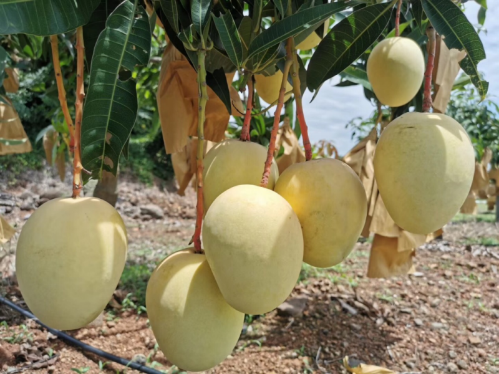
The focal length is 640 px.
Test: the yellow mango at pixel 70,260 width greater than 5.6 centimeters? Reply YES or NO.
YES

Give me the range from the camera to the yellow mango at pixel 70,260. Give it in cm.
Roughly 55.2 centimeters.

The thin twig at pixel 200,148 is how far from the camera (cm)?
Roughly 58.3 centimeters from the viewpoint.

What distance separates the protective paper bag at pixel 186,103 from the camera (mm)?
886 millimeters from the camera.

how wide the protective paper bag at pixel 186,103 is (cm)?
Probably around 13.8 centimeters.

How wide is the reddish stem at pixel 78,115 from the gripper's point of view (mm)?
Something like 6 millimeters.

